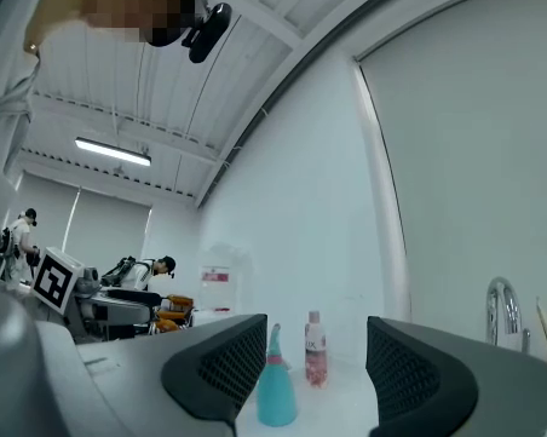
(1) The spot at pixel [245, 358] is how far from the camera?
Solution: Approximately 7.6 centimeters
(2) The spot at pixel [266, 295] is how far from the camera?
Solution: Approximately 95.1 centimeters
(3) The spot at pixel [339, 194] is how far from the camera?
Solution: Approximately 67.4 centimeters
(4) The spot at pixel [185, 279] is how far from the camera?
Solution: Approximately 352.4 centimeters
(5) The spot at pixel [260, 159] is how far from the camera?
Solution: Approximately 156.6 centimeters
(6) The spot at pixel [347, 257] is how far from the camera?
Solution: Approximately 56.6 centimeters
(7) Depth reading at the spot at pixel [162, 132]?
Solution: Approximately 231.6 centimeters
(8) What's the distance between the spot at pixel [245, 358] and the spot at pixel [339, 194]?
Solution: Approximately 67.6 centimeters
